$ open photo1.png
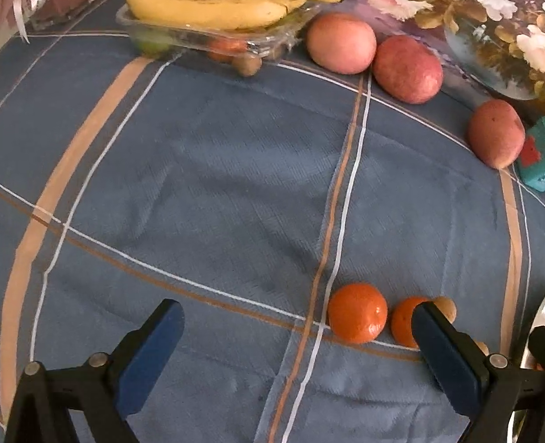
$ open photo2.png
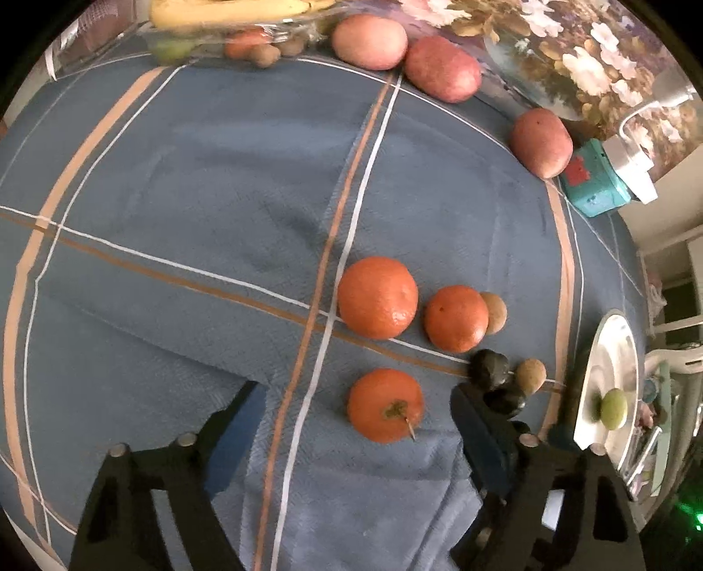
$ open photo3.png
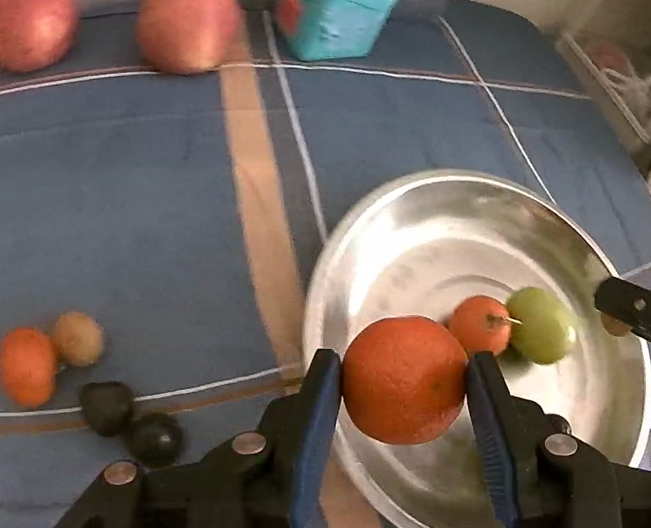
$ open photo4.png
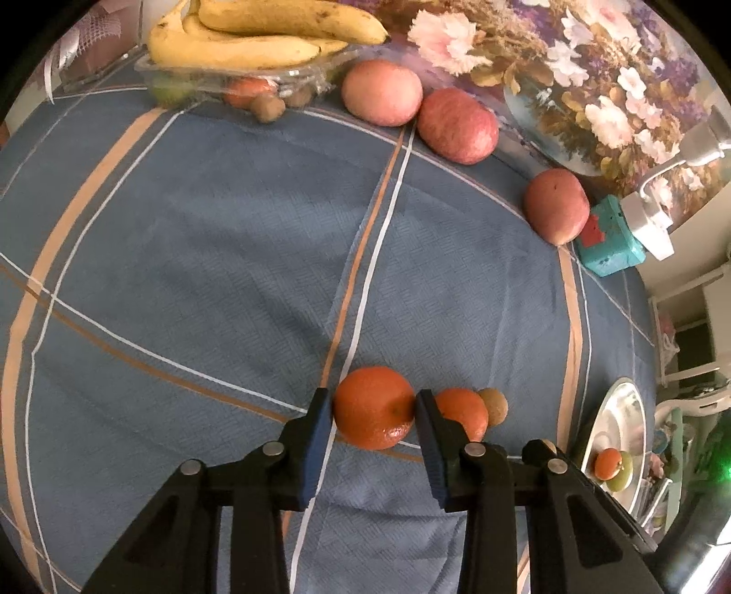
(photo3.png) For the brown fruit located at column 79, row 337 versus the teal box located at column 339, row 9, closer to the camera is the brown fruit.
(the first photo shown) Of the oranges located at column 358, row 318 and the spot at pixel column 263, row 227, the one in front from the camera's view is the oranges located at column 358, row 318.
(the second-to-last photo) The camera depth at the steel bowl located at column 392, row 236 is 25 cm.
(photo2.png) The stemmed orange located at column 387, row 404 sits 11 cm from the camera.
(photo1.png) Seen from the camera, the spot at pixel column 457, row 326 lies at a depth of 17 cm.
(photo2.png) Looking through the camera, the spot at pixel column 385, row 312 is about 11 cm away.
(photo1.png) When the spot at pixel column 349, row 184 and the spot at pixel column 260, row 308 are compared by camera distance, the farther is the spot at pixel column 349, row 184.
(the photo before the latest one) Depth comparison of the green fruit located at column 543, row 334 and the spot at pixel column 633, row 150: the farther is the spot at pixel column 633, row 150.
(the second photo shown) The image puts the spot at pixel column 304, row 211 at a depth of 13 cm.
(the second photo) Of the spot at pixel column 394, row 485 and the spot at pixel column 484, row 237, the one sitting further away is the spot at pixel column 484, row 237.
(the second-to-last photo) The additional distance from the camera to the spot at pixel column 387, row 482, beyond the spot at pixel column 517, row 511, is 12 cm.
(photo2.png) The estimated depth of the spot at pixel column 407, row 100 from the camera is 18 cm.
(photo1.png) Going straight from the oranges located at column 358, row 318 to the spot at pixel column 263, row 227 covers 8 cm.
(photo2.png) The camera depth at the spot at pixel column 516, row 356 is 16 cm.
